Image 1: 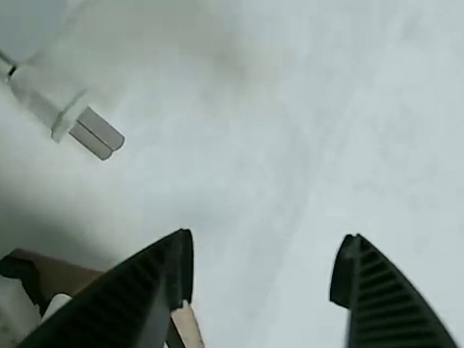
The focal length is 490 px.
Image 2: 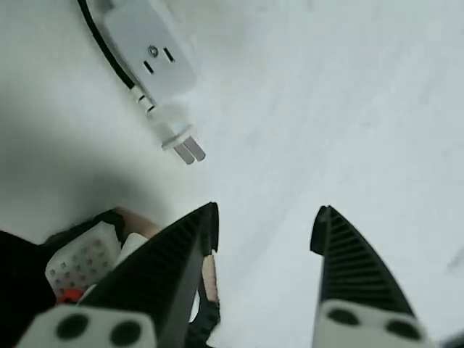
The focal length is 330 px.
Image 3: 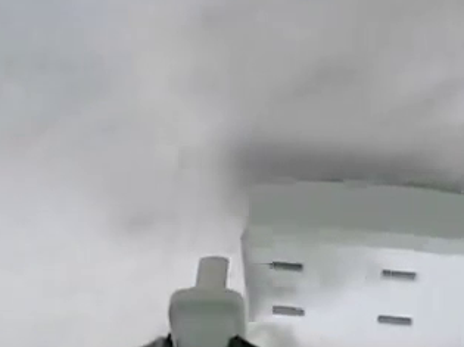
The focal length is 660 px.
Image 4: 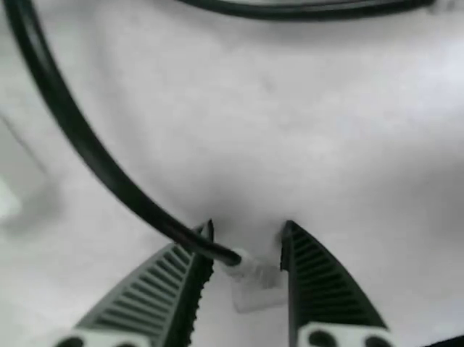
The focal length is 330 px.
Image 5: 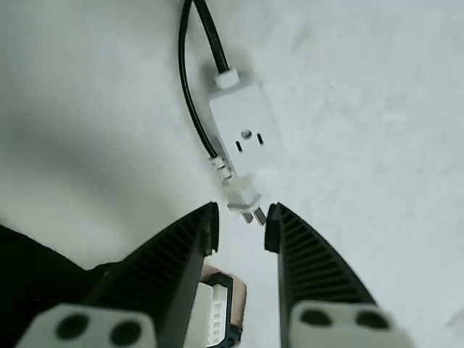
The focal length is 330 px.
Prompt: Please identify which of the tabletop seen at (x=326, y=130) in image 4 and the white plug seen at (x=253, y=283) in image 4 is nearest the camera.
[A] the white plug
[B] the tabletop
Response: B

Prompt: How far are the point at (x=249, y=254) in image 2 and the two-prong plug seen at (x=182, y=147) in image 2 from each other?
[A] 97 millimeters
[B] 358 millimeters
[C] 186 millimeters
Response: A

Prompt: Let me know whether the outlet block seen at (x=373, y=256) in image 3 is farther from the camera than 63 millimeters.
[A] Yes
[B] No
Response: A

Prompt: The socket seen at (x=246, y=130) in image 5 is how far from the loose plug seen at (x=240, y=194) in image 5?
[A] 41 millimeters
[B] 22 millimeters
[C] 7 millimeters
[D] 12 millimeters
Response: A

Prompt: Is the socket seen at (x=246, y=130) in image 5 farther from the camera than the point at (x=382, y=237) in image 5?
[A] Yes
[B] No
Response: B

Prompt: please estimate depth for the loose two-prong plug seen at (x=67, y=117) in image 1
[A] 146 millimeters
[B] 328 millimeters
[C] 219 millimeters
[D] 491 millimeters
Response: A

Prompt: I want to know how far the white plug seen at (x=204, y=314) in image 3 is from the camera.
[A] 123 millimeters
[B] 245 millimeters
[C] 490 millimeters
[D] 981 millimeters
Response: A

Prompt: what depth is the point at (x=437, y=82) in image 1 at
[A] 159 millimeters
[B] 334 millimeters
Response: A

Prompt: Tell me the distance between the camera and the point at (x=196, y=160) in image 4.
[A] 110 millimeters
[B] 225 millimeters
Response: A

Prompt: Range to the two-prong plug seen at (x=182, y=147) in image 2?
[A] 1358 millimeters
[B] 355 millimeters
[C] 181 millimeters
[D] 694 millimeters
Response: C

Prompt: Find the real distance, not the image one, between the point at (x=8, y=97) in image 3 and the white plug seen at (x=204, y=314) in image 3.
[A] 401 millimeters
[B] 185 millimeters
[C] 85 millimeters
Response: C

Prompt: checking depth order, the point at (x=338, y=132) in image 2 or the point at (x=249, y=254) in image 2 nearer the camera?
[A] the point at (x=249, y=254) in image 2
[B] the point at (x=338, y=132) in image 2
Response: B

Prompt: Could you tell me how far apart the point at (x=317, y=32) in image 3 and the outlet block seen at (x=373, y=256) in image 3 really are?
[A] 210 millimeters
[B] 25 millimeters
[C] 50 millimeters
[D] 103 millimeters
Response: C

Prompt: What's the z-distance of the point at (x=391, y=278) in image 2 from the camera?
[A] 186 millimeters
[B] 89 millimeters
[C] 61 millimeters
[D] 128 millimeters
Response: B

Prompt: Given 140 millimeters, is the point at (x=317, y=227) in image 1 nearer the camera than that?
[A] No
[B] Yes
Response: A

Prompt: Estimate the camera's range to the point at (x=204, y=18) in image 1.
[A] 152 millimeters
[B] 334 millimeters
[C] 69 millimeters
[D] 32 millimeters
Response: A

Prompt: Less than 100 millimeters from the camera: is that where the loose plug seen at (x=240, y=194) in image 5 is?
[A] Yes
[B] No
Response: B

